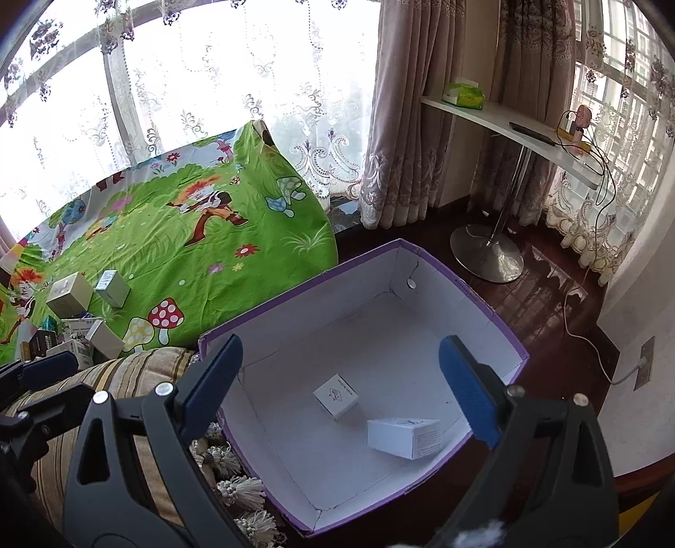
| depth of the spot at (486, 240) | 118.2 cm |
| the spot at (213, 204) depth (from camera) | 46.2 cm |
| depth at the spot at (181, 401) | 6.1 cm |
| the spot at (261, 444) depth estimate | 23.5 cm |
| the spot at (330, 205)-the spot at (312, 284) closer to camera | The spot at (312, 284) |
